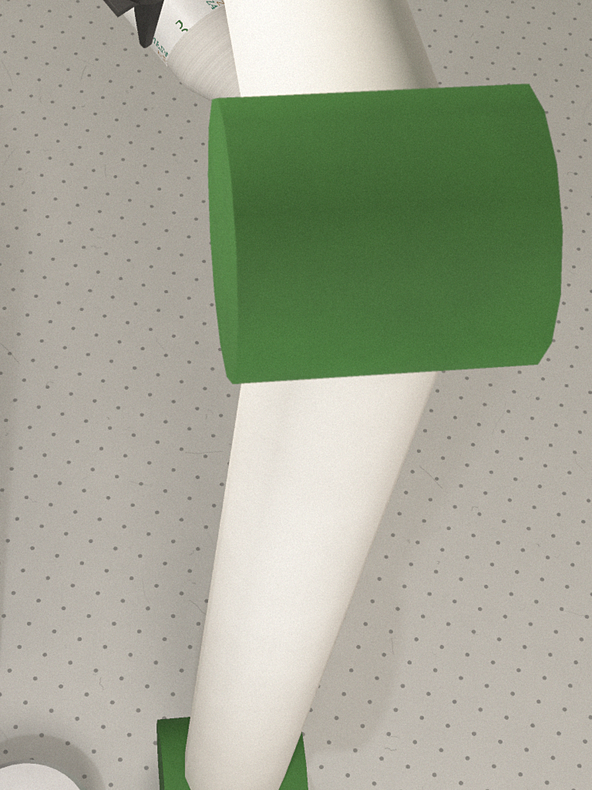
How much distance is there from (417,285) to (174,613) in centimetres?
82.8

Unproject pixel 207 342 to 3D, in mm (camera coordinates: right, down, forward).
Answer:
(-62, -37, 1373)

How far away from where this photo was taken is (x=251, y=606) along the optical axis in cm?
70.2

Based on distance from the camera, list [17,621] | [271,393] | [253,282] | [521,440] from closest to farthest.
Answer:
[253,282], [271,393], [17,621], [521,440]

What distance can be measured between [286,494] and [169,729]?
49.9 cm

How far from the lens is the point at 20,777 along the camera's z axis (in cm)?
115.8

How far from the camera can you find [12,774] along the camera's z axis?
115.9cm

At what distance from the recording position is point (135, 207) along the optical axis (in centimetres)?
143.1

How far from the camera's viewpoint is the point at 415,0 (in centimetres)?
155.9

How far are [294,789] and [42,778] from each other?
0.188m

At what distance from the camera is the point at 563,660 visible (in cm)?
126.1

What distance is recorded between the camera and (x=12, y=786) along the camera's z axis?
1.155 meters

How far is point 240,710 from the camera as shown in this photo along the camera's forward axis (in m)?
0.833

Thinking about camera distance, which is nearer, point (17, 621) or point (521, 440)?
point (17, 621)

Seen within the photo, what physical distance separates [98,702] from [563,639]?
304 millimetres

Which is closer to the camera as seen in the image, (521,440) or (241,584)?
(241,584)

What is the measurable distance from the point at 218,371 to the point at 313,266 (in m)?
0.912

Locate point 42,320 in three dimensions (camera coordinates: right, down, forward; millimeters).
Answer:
(-179, -52, 1373)

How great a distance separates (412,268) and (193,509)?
2.819 ft

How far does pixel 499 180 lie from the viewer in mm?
455

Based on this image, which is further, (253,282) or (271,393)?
(271,393)

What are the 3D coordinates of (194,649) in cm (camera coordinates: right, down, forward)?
(-6.5, 16.3, 124.8)

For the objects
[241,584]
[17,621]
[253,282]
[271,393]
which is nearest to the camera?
[253,282]
